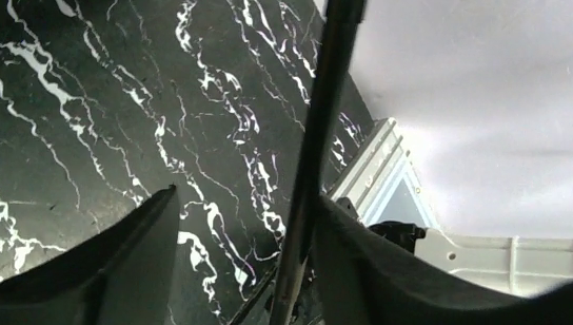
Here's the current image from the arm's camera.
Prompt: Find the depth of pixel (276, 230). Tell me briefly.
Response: 53.2 centimeters from the camera.

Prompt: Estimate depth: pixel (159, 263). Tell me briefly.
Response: It's about 11.7 centimeters away.

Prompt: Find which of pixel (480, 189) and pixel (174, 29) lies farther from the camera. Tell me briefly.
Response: That's pixel (480, 189).

